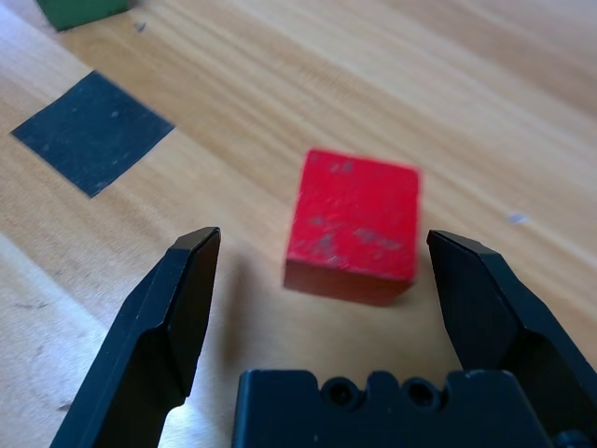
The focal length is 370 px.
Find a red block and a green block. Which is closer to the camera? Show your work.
Red block: at (351, 251), depth ≈ 10.7 cm
Green block: at (65, 14), depth ≈ 18.2 cm
Depths: 10.7 < 18.2
Closer: red block
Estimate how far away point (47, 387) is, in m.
0.122
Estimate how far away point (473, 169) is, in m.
0.165
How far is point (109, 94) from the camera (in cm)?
17.3
